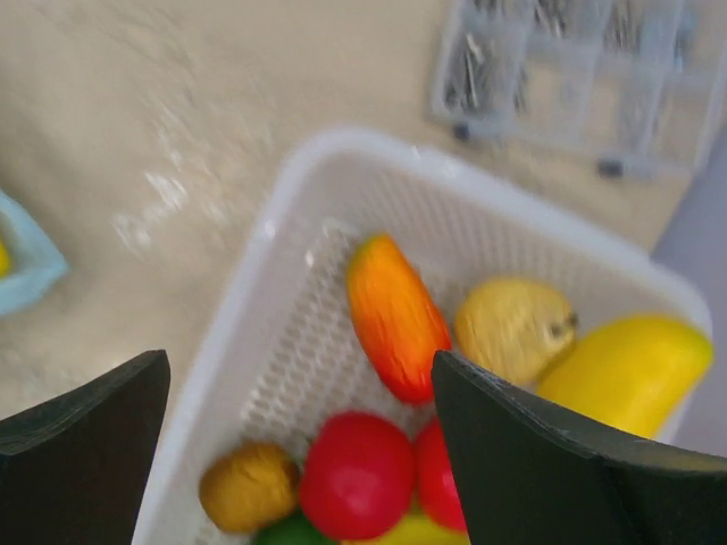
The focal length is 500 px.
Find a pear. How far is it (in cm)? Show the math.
Pixel: (511, 329)
Edges: (466, 296), (560, 353)
Size in pixels = sqrt((560 - 466)^2 + (353 - 296)^2) = 110 px
Physical size: about 6.4 cm
Distance = focal length * physical size / size in pixels = 500 * 6.4 / 110 = 29.1 cm
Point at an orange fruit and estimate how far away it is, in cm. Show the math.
Pixel: (399, 316)
Edges: (360, 342), (431, 300)
Size in pixels = sqrt((431 - 360)^2 + (342 - 300)^2) = 82 px
Physical size: about 5.4 cm
Distance = focal length * physical size / size in pixels = 500 * 5.4 / 82 = 32.9 cm
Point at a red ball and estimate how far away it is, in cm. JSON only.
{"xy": [358, 471], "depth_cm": 29.0}
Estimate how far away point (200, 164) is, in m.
0.343
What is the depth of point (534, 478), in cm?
8.4
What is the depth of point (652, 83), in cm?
35.3
